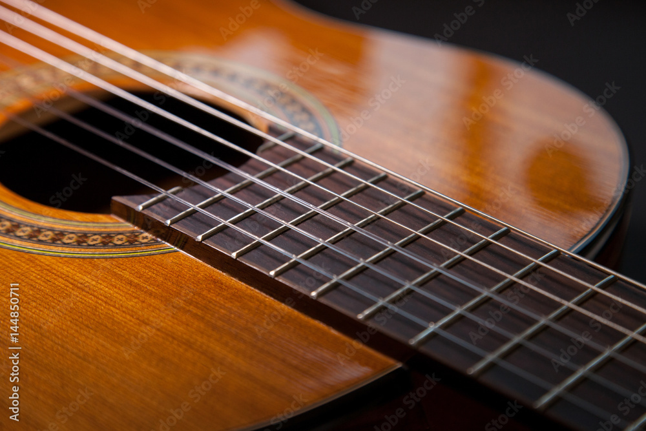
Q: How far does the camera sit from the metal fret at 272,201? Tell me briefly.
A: About 11.1 inches.
